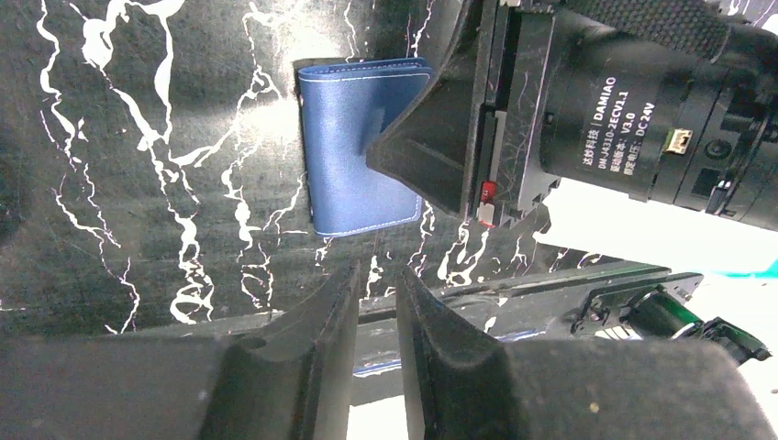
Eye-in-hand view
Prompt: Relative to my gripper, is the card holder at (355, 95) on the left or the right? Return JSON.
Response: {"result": "left"}

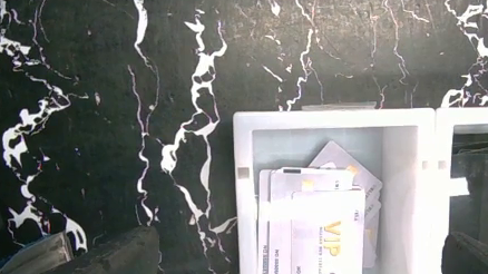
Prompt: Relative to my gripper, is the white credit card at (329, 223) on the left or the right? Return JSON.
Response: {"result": "right"}

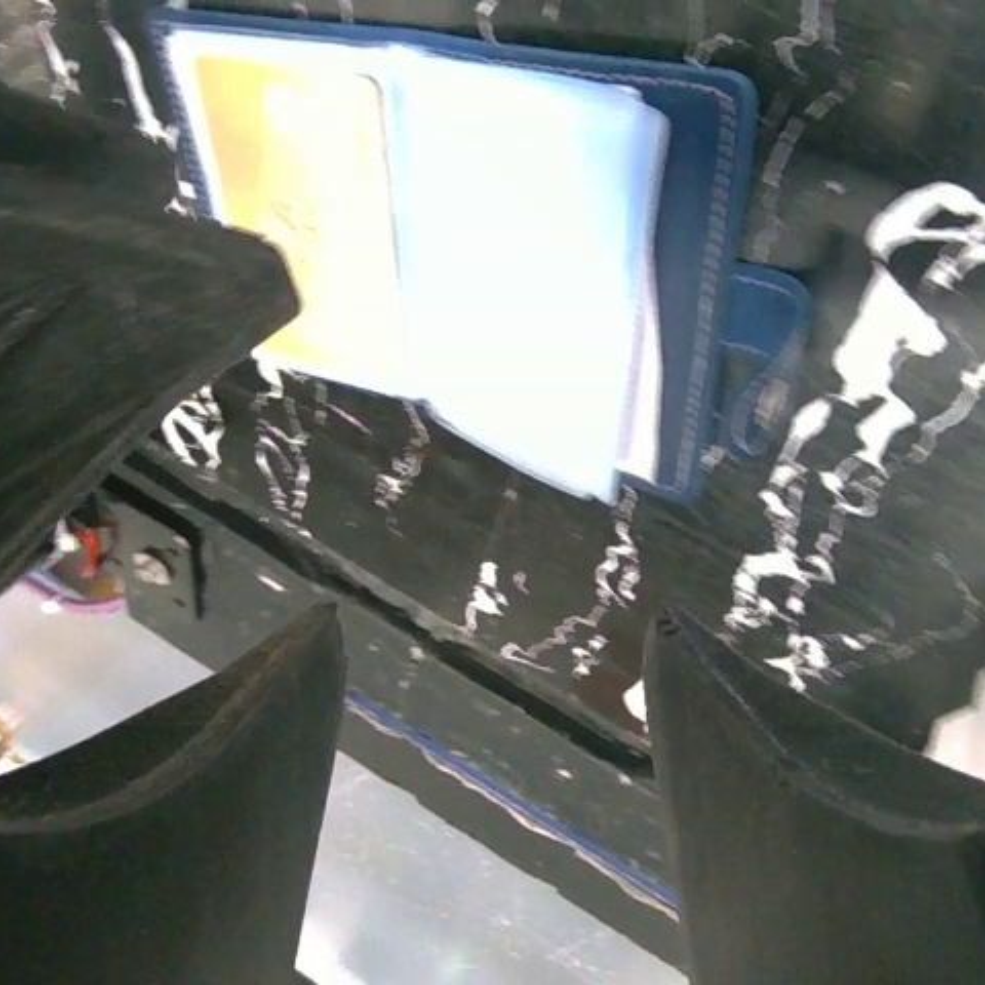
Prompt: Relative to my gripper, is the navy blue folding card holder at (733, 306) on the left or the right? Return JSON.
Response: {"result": "right"}

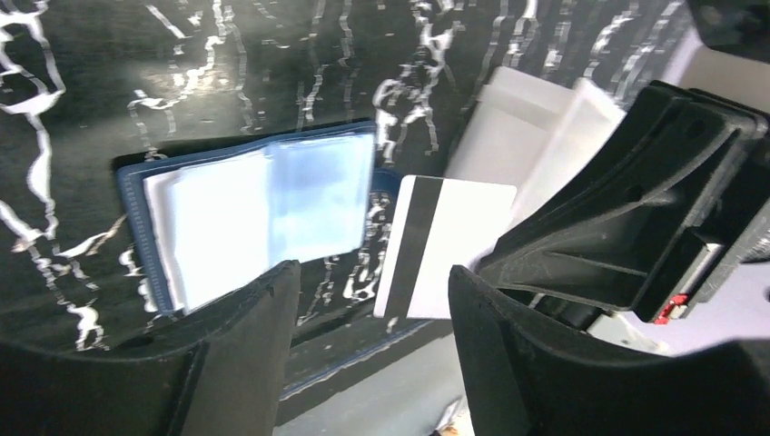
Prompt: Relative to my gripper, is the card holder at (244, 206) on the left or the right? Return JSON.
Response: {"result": "left"}

